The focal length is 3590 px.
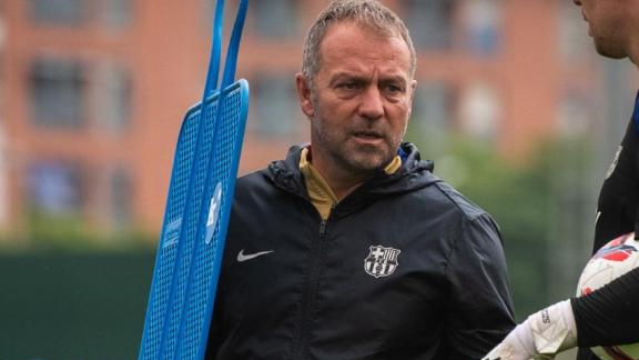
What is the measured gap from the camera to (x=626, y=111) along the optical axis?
26.3 m

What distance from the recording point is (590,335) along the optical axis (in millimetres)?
6409

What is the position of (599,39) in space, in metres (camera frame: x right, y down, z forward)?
(0.54, -0.27, 6.93)

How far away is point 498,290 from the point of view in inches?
298

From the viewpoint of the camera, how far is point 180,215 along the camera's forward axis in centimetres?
833

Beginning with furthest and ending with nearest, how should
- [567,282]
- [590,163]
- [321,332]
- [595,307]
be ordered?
1. [590,163]
2. [567,282]
3. [321,332]
4. [595,307]

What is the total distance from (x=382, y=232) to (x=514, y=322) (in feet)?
1.41

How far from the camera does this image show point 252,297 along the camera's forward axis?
25.4 ft

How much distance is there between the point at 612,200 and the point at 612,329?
57cm

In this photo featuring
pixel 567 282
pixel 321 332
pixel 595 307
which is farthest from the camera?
pixel 567 282

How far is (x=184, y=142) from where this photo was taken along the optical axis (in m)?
8.59

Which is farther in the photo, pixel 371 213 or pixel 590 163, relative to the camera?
pixel 590 163

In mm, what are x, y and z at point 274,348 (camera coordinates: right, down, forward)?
(-95, 355, 7604)

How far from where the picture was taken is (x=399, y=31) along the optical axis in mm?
7833

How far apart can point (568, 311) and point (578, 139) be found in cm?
5354

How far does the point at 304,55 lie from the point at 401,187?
42 centimetres

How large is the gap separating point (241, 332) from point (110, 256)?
2253 inches

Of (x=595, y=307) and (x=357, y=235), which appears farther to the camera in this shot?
(x=357, y=235)

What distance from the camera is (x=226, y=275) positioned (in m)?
7.88

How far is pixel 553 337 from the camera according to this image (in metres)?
6.46

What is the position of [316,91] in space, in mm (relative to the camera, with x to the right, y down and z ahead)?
(-6, -192, 7827)

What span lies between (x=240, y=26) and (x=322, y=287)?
596 mm

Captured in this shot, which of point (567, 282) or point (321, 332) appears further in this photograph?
point (567, 282)
